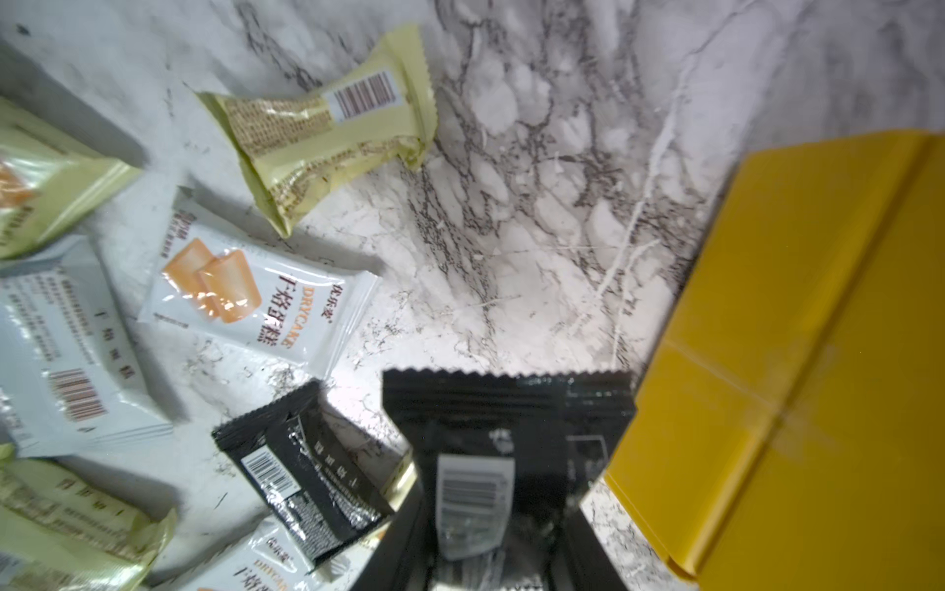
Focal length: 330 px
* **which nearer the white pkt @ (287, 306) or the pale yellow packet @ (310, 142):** pale yellow packet
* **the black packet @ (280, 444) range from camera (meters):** 0.154
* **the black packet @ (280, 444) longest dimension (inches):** 3.0
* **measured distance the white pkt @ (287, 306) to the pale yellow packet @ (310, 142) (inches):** 2.5
